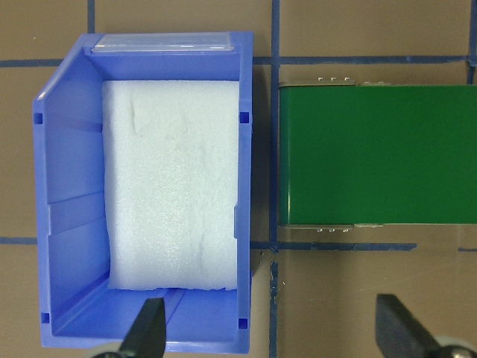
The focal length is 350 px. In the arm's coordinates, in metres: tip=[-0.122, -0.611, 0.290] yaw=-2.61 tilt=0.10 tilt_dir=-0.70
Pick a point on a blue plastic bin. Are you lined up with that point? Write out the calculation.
Blue plastic bin: at (83, 315)
Going straight down, the gripper lands at: (259, 220)
Error right in the image ≈ -0.193 m
Error up in the image ≈ -0.088 m
Image right, in the arm's axes = (cos(yaw), sin(yaw)) = (cos(-2.61), sin(-2.61)) = (-0.862, -0.507)
Image up, in the arm's axes = (-sin(yaw), cos(yaw)) = (0.507, -0.862)
Move = error right × image right + error up × image up = -0.193 × (-0.862, -0.507) + (-0.088) × (0.507, -0.862) = (0.122, 0.174) m
New position = tip + move = (-0.122, -0.611) + (0.122, 0.174) = (0.000, -0.437) m
Distance to move = √(0.122² + 0.174²) = 0.213 m
Lined up (within 0.02 m)? 0.213 ≥ 0.02, so no
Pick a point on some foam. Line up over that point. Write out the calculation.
Foam: at (171, 130)
Going straight down, the gripper lands at: (259, 220)
Error right in the image ≈ -0.106 m
Error up in the image ≈ 0.116 m
Image right, in the arm's axes = (cos(yaw), sin(yaw)) = (cos(-2.61), sin(-2.61)) = (-0.862, -0.507)
Image up, in the arm's axes = (-sin(yaw), cos(yaw)) = (0.507, -0.862)
Move = error right × image right + error up × image up = -0.106 × (-0.862, -0.507) + 0.116 × (0.507, -0.862) = (0.150, -0.046) m
New position = tip + move = (-0.122, -0.611) + (0.150, -0.046) = (0.028, -0.657) m
Distance to move = √(0.150² + (-0.046)²) = 0.157 m
Lined up already (within 0.02 m)? 0.157 ≥ 0.02, so no
